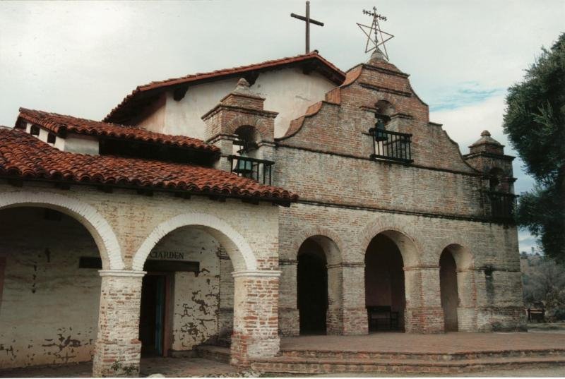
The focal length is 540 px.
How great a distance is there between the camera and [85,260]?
1272cm

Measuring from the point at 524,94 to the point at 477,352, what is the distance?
8.93 metres

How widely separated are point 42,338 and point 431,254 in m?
11.2

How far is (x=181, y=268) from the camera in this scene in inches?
535

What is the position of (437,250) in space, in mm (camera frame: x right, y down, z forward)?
(4888, 1937, 17031)

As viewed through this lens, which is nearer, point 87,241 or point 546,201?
point 87,241

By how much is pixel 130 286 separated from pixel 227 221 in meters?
2.45

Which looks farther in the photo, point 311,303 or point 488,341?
point 311,303

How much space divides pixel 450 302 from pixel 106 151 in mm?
12424

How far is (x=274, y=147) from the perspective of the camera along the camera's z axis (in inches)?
589

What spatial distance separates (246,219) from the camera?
11875mm

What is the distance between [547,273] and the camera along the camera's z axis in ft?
116

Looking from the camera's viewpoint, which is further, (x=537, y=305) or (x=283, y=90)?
(x=537, y=305)

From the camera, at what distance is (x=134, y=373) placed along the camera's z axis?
10148 millimetres

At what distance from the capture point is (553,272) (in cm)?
3566

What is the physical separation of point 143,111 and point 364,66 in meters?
7.28

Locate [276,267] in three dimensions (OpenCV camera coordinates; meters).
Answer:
(-0.13, 1.74, 12.01)

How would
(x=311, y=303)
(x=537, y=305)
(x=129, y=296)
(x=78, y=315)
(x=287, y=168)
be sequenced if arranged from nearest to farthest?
(x=129, y=296) → (x=78, y=315) → (x=287, y=168) → (x=311, y=303) → (x=537, y=305)

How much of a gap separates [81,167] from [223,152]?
4.43m

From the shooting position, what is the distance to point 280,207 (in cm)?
1484

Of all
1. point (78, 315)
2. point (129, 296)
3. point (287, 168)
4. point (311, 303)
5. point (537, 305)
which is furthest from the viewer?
point (537, 305)

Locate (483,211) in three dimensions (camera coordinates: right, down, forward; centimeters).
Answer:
(686, 75, 1844)

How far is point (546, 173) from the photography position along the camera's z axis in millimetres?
16859
